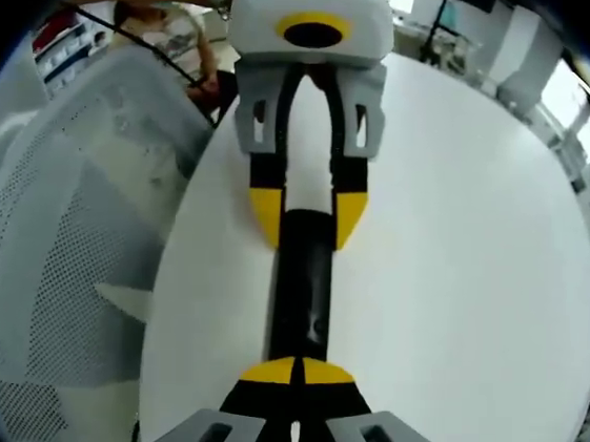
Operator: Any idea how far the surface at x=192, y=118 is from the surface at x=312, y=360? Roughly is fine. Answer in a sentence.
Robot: A string stretched from the surface at x=192, y=118 to the surface at x=312, y=360 would measure 258 millimetres.
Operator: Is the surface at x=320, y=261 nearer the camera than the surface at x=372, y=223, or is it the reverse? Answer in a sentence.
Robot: Between the surface at x=320, y=261 and the surface at x=372, y=223, the one more in the foreground is the surface at x=320, y=261.
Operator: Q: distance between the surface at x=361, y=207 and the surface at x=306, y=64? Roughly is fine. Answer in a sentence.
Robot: The real-world distance between the surface at x=361, y=207 and the surface at x=306, y=64 is approximately 109 millimetres.
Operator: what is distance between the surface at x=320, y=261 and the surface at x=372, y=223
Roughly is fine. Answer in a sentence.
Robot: Between the surface at x=320, y=261 and the surface at x=372, y=223, the distance is 62 millimetres.
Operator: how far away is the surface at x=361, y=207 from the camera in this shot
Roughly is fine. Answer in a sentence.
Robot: The camera is separated from the surface at x=361, y=207 by 147 millimetres.
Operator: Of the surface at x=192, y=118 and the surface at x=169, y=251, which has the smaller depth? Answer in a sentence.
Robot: Comparing the surface at x=192, y=118 and the surface at x=169, y=251, the smaller distance from the camera belongs to the surface at x=169, y=251.
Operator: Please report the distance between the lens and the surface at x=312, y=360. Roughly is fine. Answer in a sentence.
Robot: From the viewpoint of this photo, the surface at x=312, y=360 is 96 millimetres away.
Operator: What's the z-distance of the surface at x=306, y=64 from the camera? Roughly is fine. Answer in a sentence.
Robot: The surface at x=306, y=64 appears at a camera distance of 128 millimetres.
